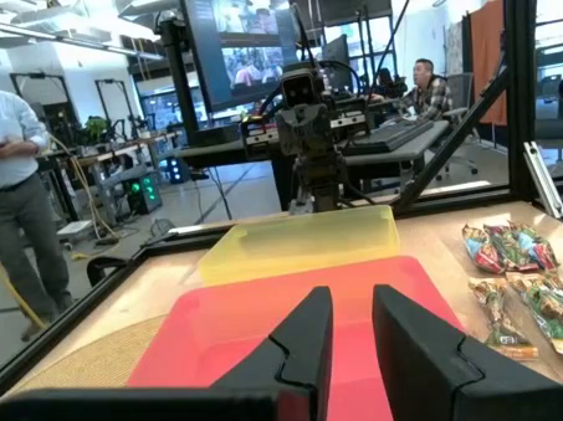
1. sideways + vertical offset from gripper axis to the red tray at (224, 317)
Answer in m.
0.108 meters to the left, 0.190 meters down
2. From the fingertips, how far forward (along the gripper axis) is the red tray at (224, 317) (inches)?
11.4 inches
